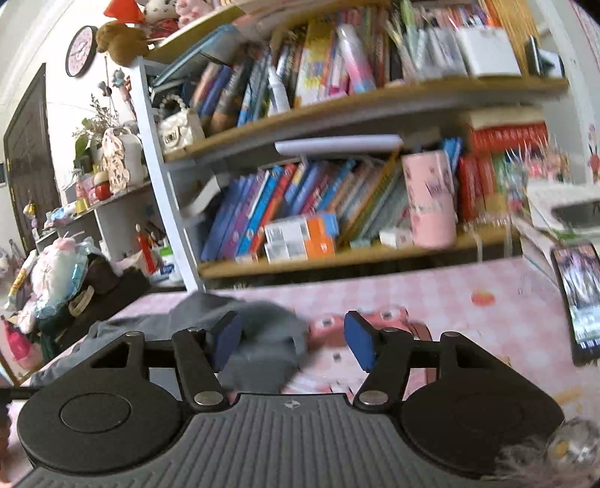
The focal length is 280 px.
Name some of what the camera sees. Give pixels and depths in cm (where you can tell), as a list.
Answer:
- phone (579, 300)
- pink cup (431, 199): 42.0 cm
- pink tablecloth (469, 300): 33.5 cm

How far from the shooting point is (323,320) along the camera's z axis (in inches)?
15.85

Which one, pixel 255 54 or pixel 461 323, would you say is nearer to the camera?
pixel 461 323

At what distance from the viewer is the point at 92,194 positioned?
78.5 centimetres

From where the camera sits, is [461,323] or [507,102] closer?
[461,323]

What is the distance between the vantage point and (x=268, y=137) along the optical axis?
1.972 ft

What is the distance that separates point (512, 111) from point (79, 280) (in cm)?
107.4

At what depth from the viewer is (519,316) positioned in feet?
0.852

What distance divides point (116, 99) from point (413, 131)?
928 millimetres

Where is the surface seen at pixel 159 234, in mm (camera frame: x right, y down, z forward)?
(-442, -52, 876)

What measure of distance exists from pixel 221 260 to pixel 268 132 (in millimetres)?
334

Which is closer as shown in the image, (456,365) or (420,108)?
(456,365)

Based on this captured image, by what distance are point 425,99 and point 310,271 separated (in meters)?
0.443

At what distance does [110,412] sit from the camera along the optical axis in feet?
0.142

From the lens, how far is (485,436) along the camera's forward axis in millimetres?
36

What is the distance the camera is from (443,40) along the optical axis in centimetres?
32.0

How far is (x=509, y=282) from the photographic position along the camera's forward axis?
333mm

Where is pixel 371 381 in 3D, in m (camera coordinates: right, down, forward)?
(0.020, 0.033, 0.062)
